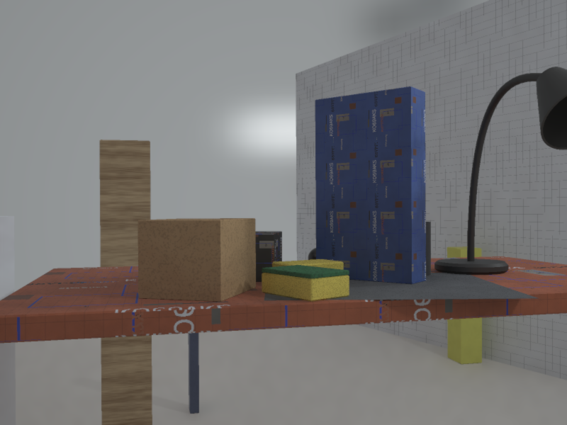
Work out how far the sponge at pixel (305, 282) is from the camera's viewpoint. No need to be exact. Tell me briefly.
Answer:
Looks like 71 centimetres.
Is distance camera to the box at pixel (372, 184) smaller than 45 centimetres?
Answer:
No.
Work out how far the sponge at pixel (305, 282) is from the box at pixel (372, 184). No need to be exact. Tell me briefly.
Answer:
Roughly 25 centimetres in a straight line.
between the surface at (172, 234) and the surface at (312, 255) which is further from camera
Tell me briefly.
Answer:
I think the surface at (312, 255).
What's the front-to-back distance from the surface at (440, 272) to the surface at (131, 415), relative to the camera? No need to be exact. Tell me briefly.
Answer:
That's about 108 centimetres.
